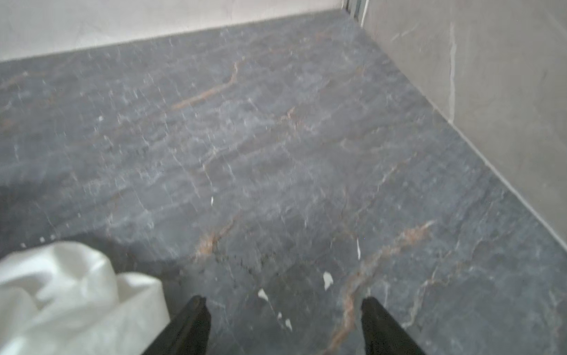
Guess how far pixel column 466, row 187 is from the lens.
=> 210 mm.
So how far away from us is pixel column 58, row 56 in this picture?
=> 335 mm.
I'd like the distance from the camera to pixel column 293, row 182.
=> 216 mm.
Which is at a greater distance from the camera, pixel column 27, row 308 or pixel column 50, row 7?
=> Pixel column 50, row 7.
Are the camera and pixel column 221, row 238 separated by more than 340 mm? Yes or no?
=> No.
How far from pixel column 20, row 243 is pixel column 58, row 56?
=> 281 mm.
